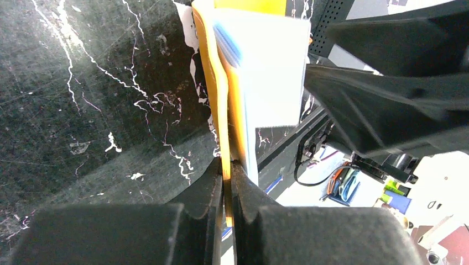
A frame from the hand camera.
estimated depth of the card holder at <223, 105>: 9.6 centimeters
